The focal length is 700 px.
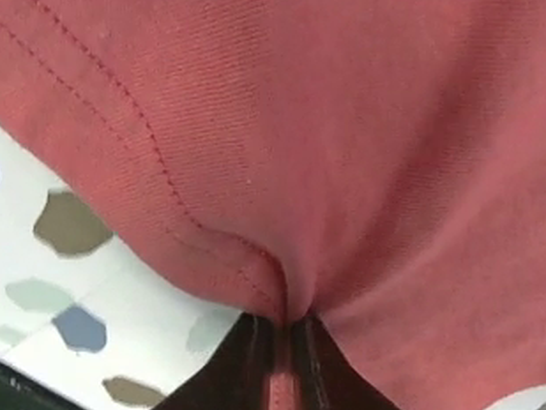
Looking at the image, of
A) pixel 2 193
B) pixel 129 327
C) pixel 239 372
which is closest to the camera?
pixel 239 372

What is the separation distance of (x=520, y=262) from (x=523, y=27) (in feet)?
0.158

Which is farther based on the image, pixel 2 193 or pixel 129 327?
pixel 129 327

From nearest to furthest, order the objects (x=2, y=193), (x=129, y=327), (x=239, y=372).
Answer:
(x=239, y=372) → (x=2, y=193) → (x=129, y=327)

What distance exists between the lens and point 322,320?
0.458 ft

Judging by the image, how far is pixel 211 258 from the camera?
0.133 metres

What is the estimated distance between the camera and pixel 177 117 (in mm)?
116

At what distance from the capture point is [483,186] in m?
0.123

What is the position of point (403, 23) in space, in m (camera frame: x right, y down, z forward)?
(0.020, -0.028, 0.109)

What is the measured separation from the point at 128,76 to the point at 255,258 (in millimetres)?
42

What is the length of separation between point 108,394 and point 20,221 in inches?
2.24

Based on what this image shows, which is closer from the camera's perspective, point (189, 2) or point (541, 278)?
point (189, 2)

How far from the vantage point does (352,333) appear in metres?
0.145

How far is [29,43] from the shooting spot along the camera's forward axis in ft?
0.364

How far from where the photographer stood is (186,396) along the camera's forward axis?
0.095 metres

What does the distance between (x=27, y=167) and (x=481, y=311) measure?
94 mm

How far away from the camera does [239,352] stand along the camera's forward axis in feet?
0.375

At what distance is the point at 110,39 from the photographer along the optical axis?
4.36 inches

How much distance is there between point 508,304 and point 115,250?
8.0 cm

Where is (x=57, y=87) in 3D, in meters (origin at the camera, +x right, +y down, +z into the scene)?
(-0.035, -0.019, 0.115)

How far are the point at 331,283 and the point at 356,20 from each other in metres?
0.052

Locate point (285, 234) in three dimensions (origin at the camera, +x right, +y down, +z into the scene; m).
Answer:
(0.002, 0.005, 0.127)
